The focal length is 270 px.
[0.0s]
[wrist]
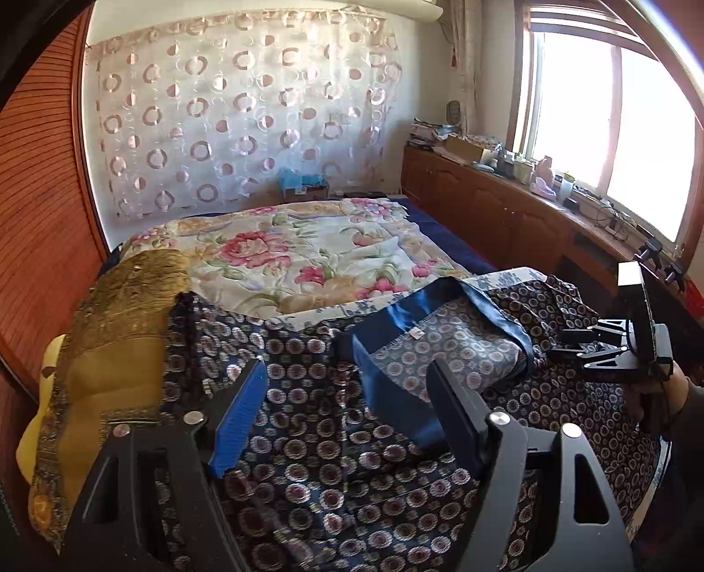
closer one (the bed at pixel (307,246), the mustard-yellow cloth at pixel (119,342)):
the mustard-yellow cloth
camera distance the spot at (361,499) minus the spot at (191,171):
-131.2 centimeters
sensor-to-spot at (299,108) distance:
151.1 centimeters
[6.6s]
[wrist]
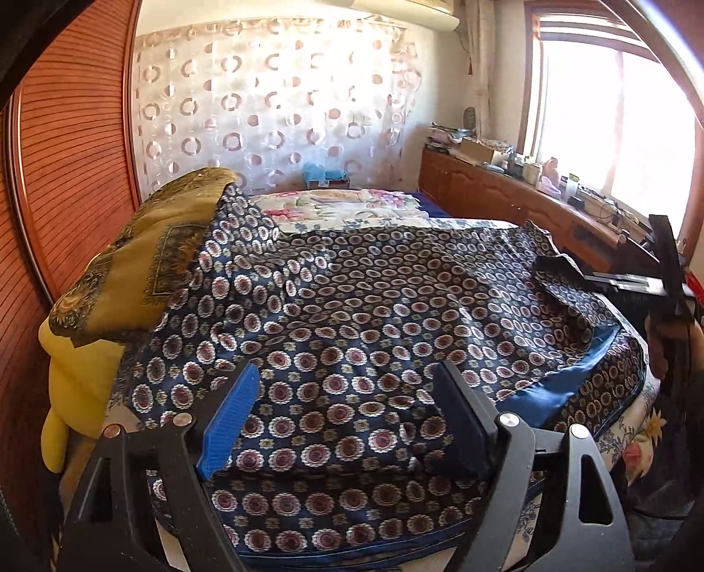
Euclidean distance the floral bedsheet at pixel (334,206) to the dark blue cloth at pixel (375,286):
105.6 centimeters
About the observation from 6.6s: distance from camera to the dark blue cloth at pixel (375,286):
27.6 centimeters
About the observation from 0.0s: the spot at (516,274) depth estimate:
41.0 centimeters
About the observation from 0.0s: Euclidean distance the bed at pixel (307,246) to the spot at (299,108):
123.7 centimeters
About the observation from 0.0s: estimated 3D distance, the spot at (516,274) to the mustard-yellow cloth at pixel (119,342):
54.9 centimeters
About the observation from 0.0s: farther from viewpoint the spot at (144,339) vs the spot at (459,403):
the spot at (144,339)
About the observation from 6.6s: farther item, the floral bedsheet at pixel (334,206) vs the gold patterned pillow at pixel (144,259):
the floral bedsheet
